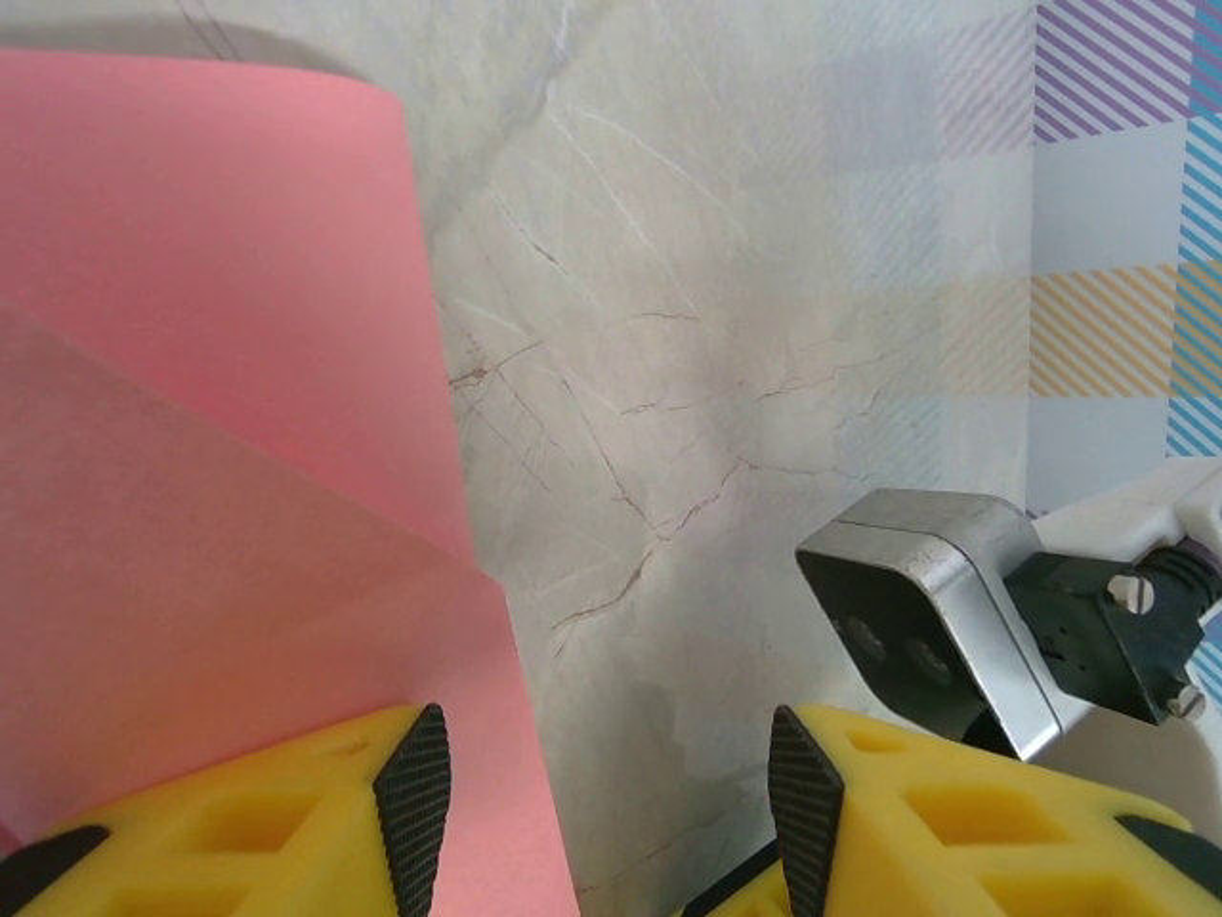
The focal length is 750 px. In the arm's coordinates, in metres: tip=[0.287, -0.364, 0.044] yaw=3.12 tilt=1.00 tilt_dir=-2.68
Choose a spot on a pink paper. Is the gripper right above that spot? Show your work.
Pink paper: at (214, 281)
Spot straight below the gripper: (465, 703)
Offset right in the picture ≈ -0.034 m
Offset up in the picture ≈ 0.055 m
Picture right, in the arm's axes = (cos(yaw), sin(yaw)) = (cos(3.12), sin(3.12)) = (-1.000, 0.022)
Picture up, in the arm's axes = (-sin(yaw), cos(yaw)) = (-0.022, -1.000)
Move = offset right × picture right + offset up × picture up = -0.034 × (-1.000, 0.022) + 0.055 × (-0.022, -1.000) = (0.033, -0.056) m
Goal = tip + move = (0.287, -0.364) + (0.033, -0.056) = (0.320, -0.420) m
Length of the move = √(0.033² + (-0.056)²) = 0.065 m
Lined up (within 0.02 m)? 0.065 ≥ 0.02, so no
